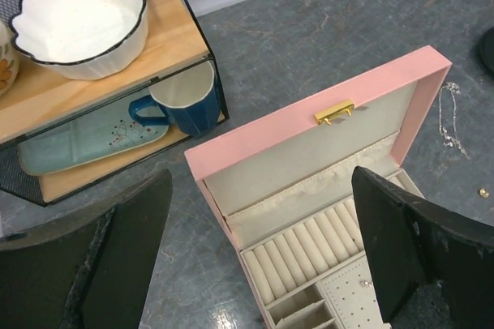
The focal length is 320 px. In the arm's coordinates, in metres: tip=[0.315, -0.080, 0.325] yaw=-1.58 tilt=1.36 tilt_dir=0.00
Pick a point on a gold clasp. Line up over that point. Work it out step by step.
Gold clasp: pixel (328, 114)
Where the gripper would land: (270, 250)
Error right in the image ≈ 0.048 m
Error up in the image ≈ 0.073 m
Image right, in the arm's axes = (cos(yaw), sin(yaw)) = (cos(-1.58), sin(-1.58)) = (-0.009, -1.000)
Image up, in the arm's axes = (-sin(yaw), cos(yaw)) = (1.000, -0.009)
Move = error right · image right + error up · image up = 0.048 · (-0.009, -1.000) + 0.073 · (1.000, -0.009) = (0.073, -0.049) m
New position = tip + move = (0.315, -0.080) + (0.073, -0.049) = (0.388, -0.129) m
Distance to move = √(0.073² + (-0.049)²) = 0.088 m
Lined up before the move (within 0.02 m)? 0.088 ≥ 0.02, so no
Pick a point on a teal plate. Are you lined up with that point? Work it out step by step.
Teal plate: pixel (105, 132)
Where the gripper would land: (270, 250)
Error right in the image ≈ -0.249 m
Error up in the image ≈ 0.175 m
Image right, in the arm's axes = (cos(yaw), sin(yaw)) = (cos(-1.58), sin(-1.58)) = (-0.009, -1.000)
Image up, in the arm's axes = (-sin(yaw), cos(yaw)) = (1.000, -0.009)
Move = error right · image right + error up · image up = -0.249 · (-0.009, -1.000) + 0.175 · (1.000, -0.009) = (0.177, 0.247) m
New position = tip + move = (0.315, -0.080) + (0.177, 0.247) = (0.492, 0.167) m
Distance to move = √(0.177² + 0.247²) = 0.304 m
Lined up (within 0.02 m)? 0.304 ≥ 0.02, so no
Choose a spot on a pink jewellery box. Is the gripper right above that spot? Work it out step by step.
Pink jewellery box: pixel (272, 178)
Where the gripper would land: (270, 250)
Error right in the image ≈ 0.004 m
Error up in the image ≈ 0.055 m
Image right, in the arm's axes = (cos(yaw), sin(yaw)) = (cos(-1.58), sin(-1.58)) = (-0.009, -1.000)
Image up, in the arm's axes = (-sin(yaw), cos(yaw)) = (1.000, -0.009)
Move = error right · image right + error up · image up = 0.004 · (-0.009, -1.000) + 0.055 · (1.000, -0.009) = (0.055, -0.004) m
New position = tip + move = (0.315, -0.080) + (0.055, -0.004) = (0.370, -0.084) m
Distance to move = √(0.055² + (-0.004)²) = 0.055 m
Lined up (within 0.02 m)? 0.055 ≥ 0.02, so no
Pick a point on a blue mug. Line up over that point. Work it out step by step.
Blue mug: pixel (186, 108)
Where the gripper would land: (270, 250)
Error right in the image ≈ -0.098 m
Error up in the image ≈ 0.157 m
Image right, in the arm's axes = (cos(yaw), sin(yaw)) = (cos(-1.58), sin(-1.58)) = (-0.009, -1.000)
Image up, in the arm's axes = (-sin(yaw), cos(yaw)) = (1.000, -0.009)
Move = error right · image right + error up · image up = -0.098 · (-0.009, -1.000) + 0.157 · (1.000, -0.009) = (0.158, 0.097) m
New position = tip + move = (0.315, -0.080) + (0.158, 0.097) = (0.473, 0.017) m
Distance to move = √(0.158² + 0.097²) = 0.185 m
Lined up before the move (within 0.02 m)? 0.185 ≥ 0.02, so no
